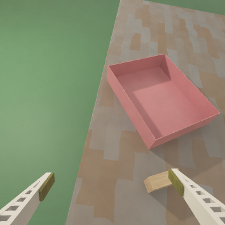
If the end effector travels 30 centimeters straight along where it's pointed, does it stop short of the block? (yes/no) No.
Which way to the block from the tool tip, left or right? Right.
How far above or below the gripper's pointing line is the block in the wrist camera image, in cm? Down 14.2 centimeters.
